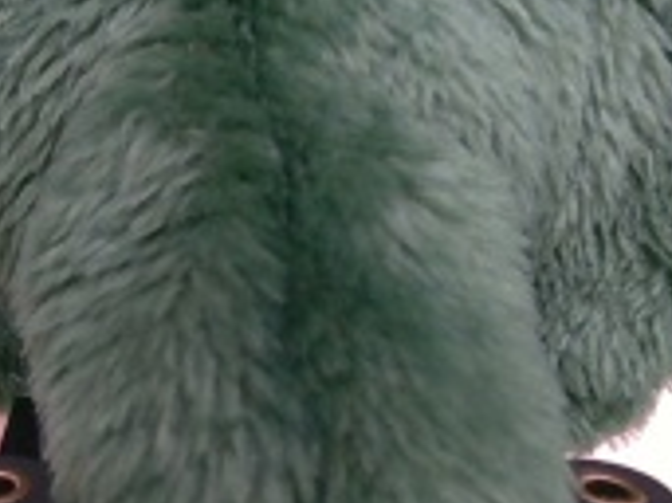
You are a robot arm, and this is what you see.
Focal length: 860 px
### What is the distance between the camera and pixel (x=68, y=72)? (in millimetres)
73mm

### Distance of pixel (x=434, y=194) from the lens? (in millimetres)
70mm

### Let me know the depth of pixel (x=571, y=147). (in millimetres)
84mm

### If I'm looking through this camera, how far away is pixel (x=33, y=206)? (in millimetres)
73mm

